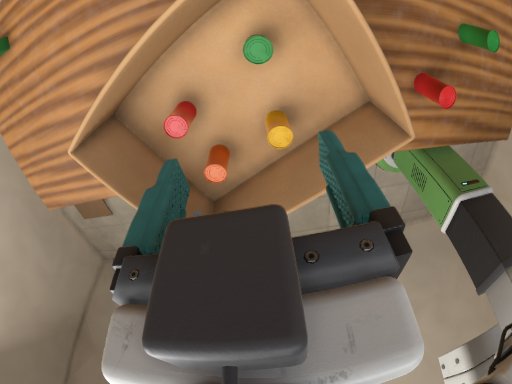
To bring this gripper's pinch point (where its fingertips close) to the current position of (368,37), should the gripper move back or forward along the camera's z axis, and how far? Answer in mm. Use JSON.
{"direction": "forward", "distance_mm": 121}

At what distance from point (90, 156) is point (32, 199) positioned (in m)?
1.891

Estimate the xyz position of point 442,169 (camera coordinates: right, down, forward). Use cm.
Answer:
(60.1, -7.3, 59.6)

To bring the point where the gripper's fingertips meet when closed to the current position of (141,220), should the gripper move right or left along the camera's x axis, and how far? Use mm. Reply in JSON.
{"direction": "left", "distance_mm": 53}

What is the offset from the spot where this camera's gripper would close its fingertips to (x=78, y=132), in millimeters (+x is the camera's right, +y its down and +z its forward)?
(-342, -96, 205)

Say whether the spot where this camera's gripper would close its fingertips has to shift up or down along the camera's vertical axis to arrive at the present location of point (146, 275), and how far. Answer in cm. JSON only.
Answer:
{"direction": "down", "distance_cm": 4.9}

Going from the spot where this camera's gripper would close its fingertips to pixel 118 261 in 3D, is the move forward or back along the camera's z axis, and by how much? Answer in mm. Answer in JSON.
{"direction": "back", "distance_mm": 68}

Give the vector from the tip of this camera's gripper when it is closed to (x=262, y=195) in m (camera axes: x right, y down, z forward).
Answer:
(0.021, 0.029, 0.444)

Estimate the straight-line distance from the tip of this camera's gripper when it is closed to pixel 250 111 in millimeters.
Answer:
452

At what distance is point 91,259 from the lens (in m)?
2.084

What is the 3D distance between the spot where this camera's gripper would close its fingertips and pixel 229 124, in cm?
46.7

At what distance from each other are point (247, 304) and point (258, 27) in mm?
553

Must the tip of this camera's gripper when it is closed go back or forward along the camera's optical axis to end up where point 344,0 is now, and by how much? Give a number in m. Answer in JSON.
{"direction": "forward", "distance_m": 0.090}

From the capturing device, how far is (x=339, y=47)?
0.458m

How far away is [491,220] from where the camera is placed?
420mm

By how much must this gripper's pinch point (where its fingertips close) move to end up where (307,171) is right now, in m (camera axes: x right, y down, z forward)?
(0.124, -0.027, 0.383)

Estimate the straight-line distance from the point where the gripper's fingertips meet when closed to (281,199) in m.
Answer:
0.390

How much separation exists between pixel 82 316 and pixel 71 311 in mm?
160

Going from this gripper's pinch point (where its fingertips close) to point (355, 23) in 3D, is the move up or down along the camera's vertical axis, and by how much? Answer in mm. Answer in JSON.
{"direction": "up", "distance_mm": 241}

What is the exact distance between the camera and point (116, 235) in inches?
79.32
